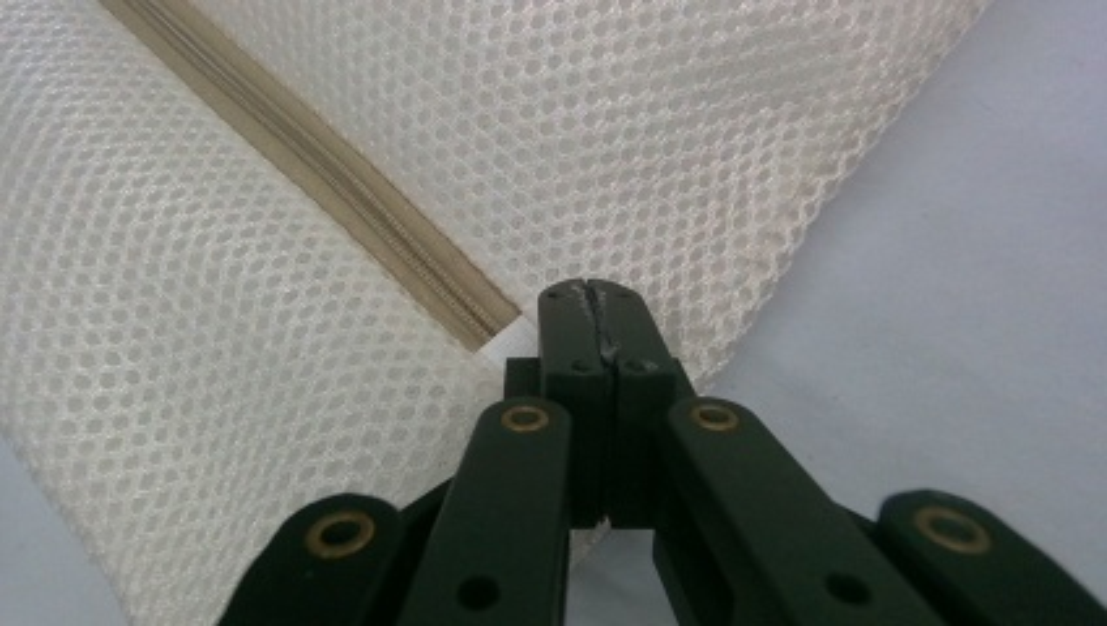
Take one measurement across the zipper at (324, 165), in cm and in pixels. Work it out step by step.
Actual size: about 1.3 cm
Edge pixels: (303, 188), (346, 143)
Size in pixels = sqrt((346 - 303)^2 + (188 - 143)^2) = 62 px
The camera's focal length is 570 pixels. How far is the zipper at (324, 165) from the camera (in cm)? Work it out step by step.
Depth = focal length * actual size / size in pixels = 570 * 1.3 / 62 = 12.0 cm
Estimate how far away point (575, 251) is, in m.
0.103
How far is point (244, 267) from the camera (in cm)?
10.4
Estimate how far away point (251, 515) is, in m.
0.093
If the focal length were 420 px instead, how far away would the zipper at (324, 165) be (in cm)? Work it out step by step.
Depth = focal length * actual size / size in pixels = 420 * 1.3 / 62 = 8.8 cm
